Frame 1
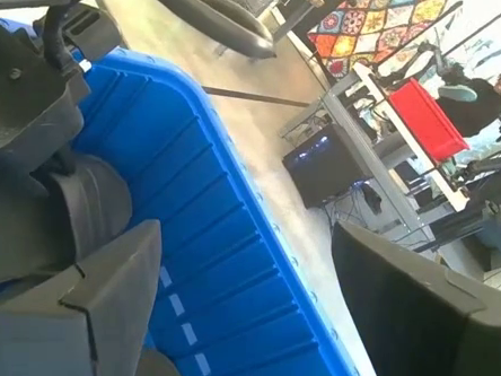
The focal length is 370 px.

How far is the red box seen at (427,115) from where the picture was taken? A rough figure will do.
Approximately 2.6 meters.
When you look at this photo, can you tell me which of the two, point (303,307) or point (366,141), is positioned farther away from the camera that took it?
point (366,141)
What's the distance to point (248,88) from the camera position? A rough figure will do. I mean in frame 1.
Maybe 3.3 meters.
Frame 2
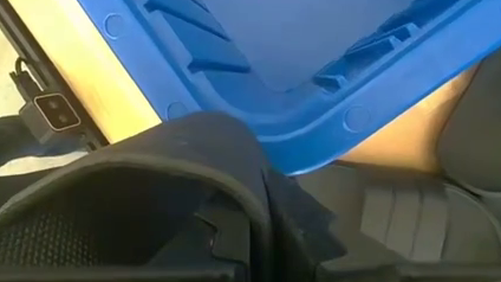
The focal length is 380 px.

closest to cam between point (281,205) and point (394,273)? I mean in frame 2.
It looks like point (394,273) is nearer.
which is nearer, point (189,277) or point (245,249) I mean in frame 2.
Point (189,277), by the look of it.
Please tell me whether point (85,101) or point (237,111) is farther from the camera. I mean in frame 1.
Point (237,111), by depth.
